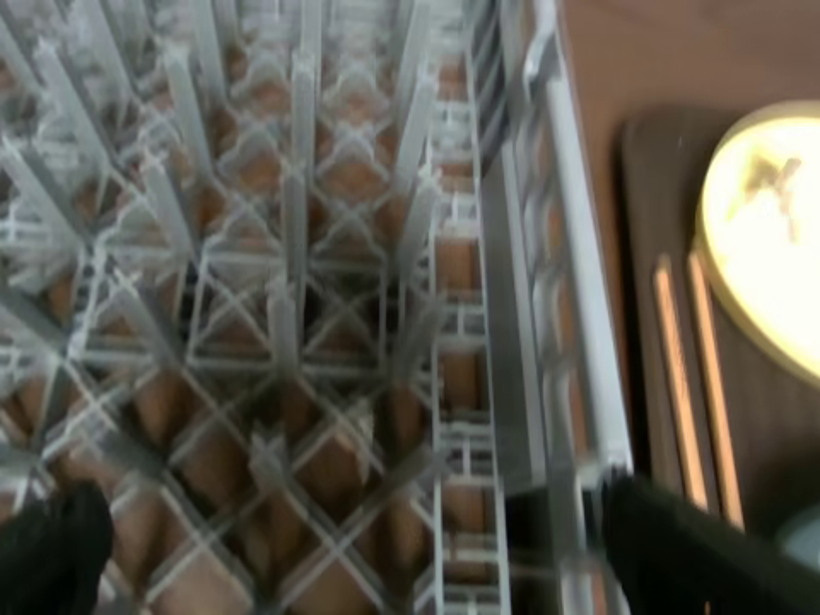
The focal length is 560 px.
[request] Which way should the camera pan to push the grey dish rack at pixel <115, 176> further from the centre of the view, left or right?
(1) right
(2) left
[reply] (1) right
[request] To centre the yellow plate at pixel <786, 282> in a zoomed-in view, which direction should the view window pan, right or left?
(1) right
(2) left
[reply] (1) right
[request] If I add a logo on one half, which half makes it overlap the yellow plate at pixel <786, 282>, left or right?
(1) right
(2) left
[reply] (1) right
